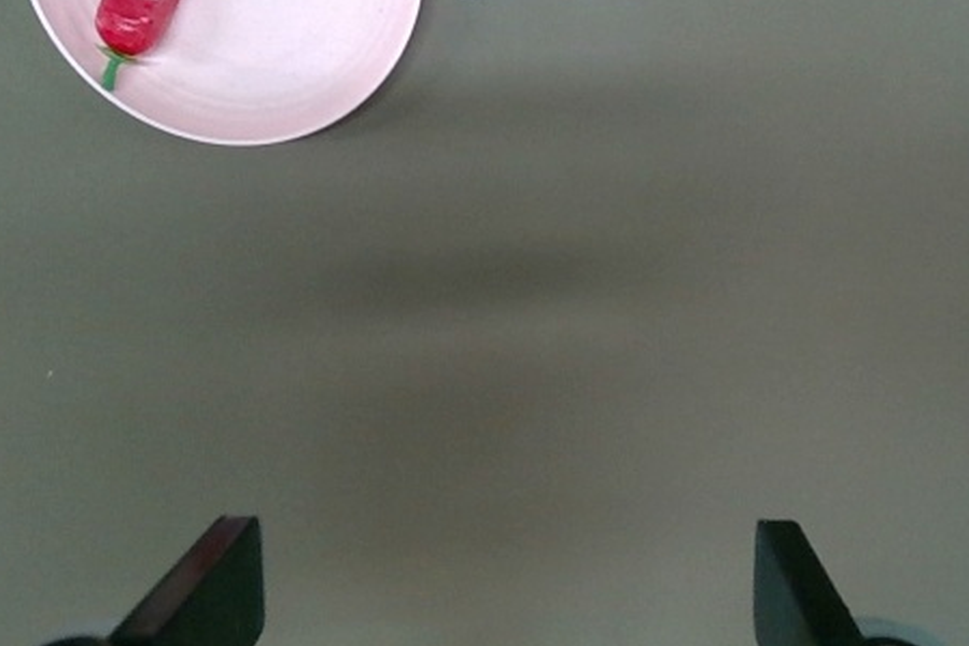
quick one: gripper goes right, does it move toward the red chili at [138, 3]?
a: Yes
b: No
b
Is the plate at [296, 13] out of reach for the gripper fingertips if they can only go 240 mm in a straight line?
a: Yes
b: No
a
